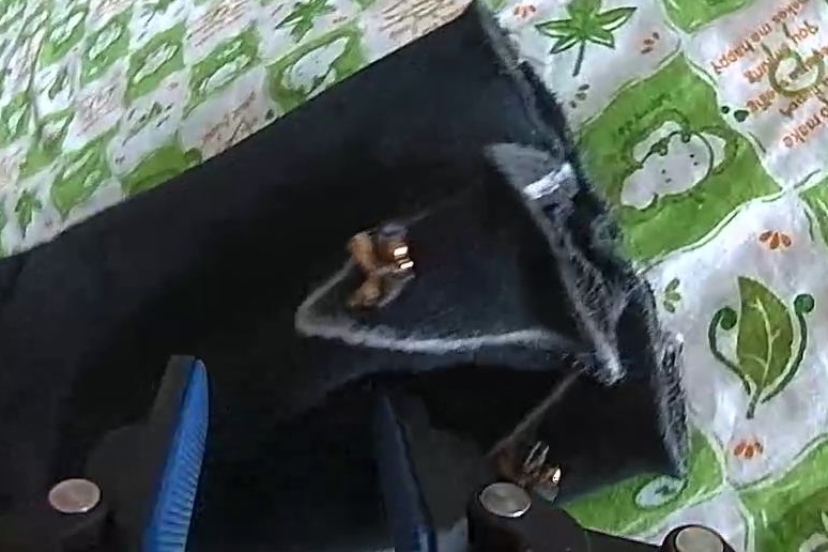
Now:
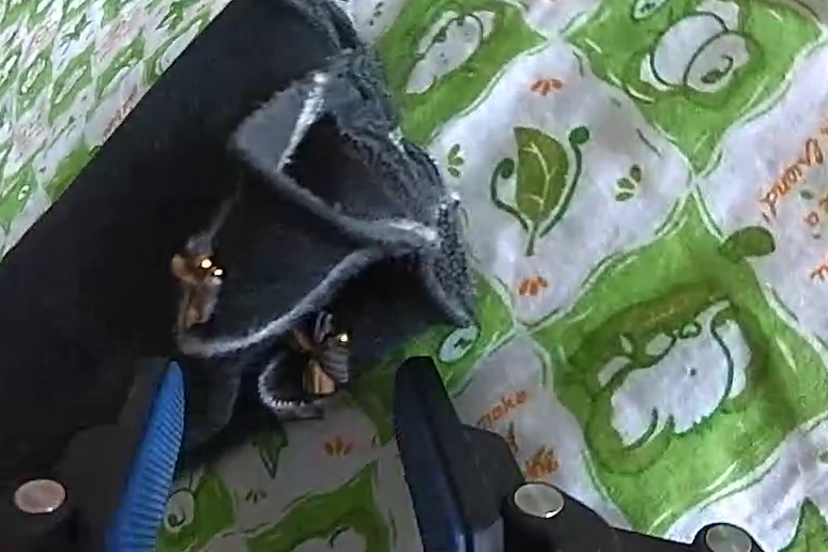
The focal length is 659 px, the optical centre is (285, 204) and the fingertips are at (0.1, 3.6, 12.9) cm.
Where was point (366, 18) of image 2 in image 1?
[567, 97]
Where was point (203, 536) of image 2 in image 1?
out of view
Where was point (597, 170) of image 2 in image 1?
[822, 347]
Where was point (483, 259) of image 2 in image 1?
[701, 412]
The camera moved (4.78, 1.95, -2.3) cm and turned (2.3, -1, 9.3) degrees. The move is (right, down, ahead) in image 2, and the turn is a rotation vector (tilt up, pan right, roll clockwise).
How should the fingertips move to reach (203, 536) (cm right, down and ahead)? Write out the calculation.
In image 1: out of view, so can't triangulate
Depth: about 14.9 cm
Right of the camera: about -2.0 cm
Down from the camera: about 8.3 cm
From the fingertips = (right, down, depth) - fingertips = (-2.0, 8.3, 14.9) - (0.1, 3.6, 12.9) = (-2.1, 4.7, 2.0) cm
Between the fingers? no
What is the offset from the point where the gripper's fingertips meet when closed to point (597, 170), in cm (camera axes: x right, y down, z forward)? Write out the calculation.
In image 1: (822, 347)
Lens distortion: too large to triangulate
Depth: about 11.2 cm
Right of the camera: about 5.8 cm
Down from the camera: about -0.6 cm
From the fingertips = (right, down, depth) - fingertips = (5.8, -0.6, 11.2) - (0.1, 3.6, 12.9) = (5.7, -4.2, -1.7) cm
Between the fingers? no
